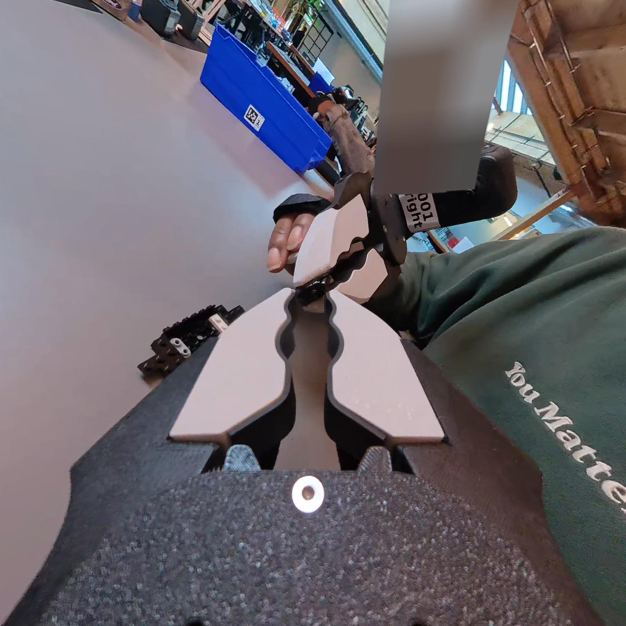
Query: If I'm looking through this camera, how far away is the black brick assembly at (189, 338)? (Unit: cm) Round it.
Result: About 19 cm
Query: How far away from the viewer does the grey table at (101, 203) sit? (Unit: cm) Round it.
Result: About 20 cm
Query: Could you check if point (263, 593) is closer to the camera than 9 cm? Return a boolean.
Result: True
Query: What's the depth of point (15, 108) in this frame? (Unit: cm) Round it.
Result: About 20 cm
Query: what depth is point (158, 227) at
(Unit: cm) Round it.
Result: About 23 cm
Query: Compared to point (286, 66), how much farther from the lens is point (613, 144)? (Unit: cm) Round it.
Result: About 169 cm
